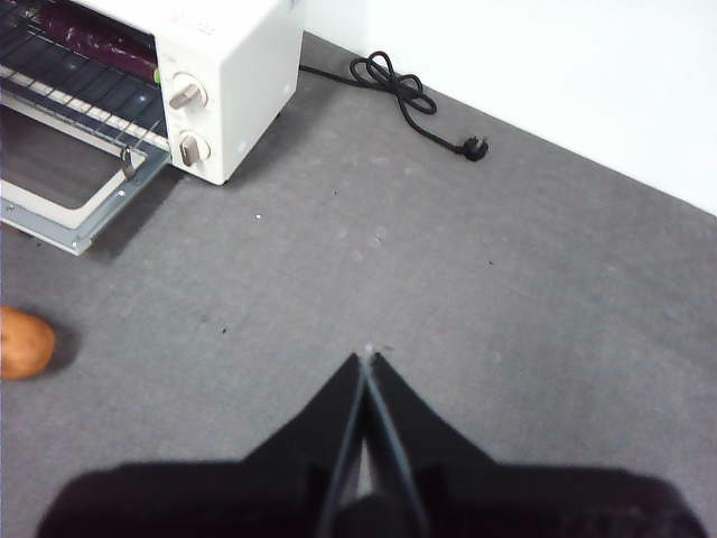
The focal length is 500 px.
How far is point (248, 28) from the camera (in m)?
0.479
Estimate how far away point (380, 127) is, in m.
0.749
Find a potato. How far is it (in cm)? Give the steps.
Location: (28, 336)
Opposite edges: (27, 314), (27, 376)
Size in the image = 376 - 314 = 62 px
Actual size ≈ 5.4 cm
Depth = focal length * actual size / size in the image = 500 * 5.4 / 62 = 43.5 cm
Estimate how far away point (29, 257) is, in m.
0.525
